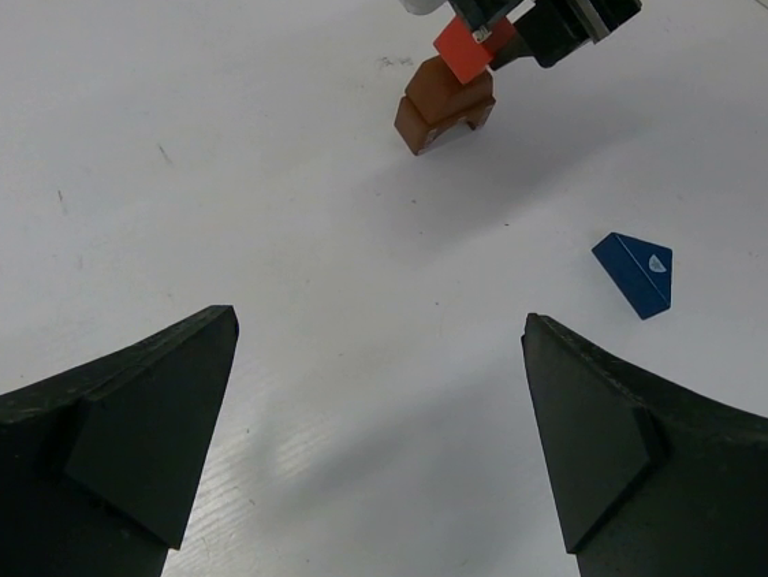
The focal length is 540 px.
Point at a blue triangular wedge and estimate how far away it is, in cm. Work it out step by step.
Pixel: (636, 272)
Endpoints: (618, 232), (670, 304)
Size in the image = √((670 − 618)² + (304 − 232)²) = 89 px
Real size ≈ 5.3 cm
Distance = focal length × real size ÷ size in the image = 540 × 5.3 ÷ 89 = 32.2 cm
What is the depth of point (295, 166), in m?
0.347
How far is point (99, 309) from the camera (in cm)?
29.5
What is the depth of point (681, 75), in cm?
43.5
